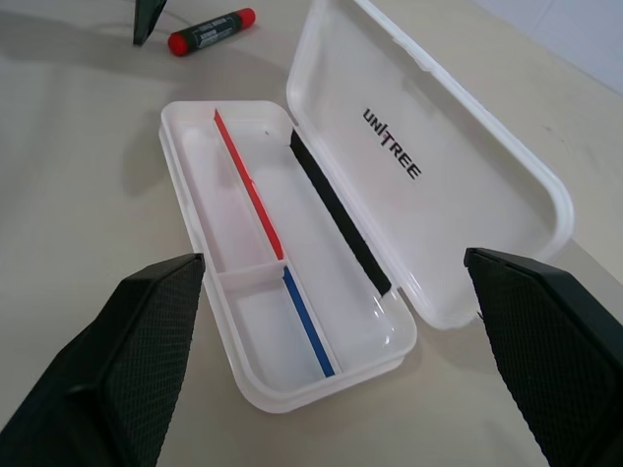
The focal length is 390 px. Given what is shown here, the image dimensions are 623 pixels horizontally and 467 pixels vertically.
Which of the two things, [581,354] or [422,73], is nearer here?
[581,354]

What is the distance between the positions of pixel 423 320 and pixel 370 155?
0.099 m

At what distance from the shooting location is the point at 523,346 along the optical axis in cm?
7.7

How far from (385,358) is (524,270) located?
12.6cm

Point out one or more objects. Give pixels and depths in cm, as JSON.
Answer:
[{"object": "red marker", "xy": [212, 30], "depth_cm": 34.2}]

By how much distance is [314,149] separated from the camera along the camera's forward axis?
0.277m

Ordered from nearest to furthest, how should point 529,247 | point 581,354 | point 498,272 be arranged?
point 581,354
point 498,272
point 529,247

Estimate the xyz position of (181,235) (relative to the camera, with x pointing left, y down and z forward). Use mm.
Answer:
(74, 1, 222)

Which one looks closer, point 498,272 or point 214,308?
point 498,272

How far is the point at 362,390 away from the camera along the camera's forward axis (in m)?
0.187

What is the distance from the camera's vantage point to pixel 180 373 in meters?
0.083

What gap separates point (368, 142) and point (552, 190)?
10.9 centimetres

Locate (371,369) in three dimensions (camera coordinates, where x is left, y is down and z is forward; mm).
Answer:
(-29, 66, 191)

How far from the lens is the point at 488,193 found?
0.544 feet

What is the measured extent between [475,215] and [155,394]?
0.149 metres

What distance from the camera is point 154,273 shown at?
0.079 m

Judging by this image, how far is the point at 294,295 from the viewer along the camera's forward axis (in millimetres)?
208

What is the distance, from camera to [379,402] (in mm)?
184
